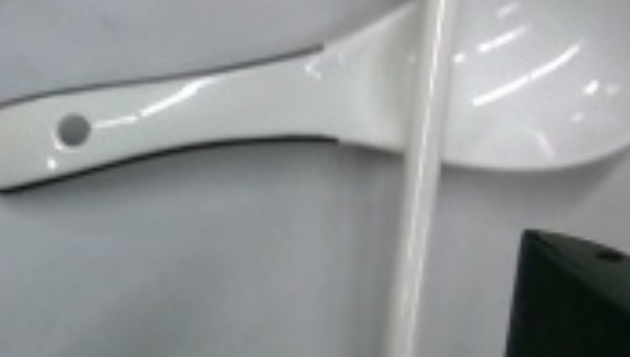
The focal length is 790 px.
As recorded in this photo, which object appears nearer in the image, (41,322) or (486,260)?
(41,322)

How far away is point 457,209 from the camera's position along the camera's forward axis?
0.170 metres

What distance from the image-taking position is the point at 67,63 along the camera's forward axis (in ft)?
0.511

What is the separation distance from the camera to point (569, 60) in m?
0.164

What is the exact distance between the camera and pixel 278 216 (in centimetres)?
16.0

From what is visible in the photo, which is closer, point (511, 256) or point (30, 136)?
point (30, 136)

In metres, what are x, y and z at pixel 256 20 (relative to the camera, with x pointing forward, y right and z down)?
(0.167, -0.013, -0.033)

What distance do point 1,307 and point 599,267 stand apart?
104 mm

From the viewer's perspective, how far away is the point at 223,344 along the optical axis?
152 mm

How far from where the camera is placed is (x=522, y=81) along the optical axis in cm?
16.3

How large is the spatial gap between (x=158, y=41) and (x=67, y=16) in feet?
0.063

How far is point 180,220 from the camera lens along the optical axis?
0.155 meters

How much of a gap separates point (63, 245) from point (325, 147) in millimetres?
57

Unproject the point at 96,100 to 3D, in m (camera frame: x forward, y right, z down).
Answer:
(0.145, -0.041, -0.015)

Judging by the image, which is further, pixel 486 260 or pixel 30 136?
pixel 486 260

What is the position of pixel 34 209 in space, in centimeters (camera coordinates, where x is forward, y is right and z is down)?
(14.8, -5.5, 0.6)

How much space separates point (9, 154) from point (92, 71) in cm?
2.5

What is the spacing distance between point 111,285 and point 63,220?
0.63 inches

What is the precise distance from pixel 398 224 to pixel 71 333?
0.068 meters

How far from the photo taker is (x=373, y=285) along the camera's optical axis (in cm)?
16.2

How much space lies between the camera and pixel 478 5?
0.535 feet
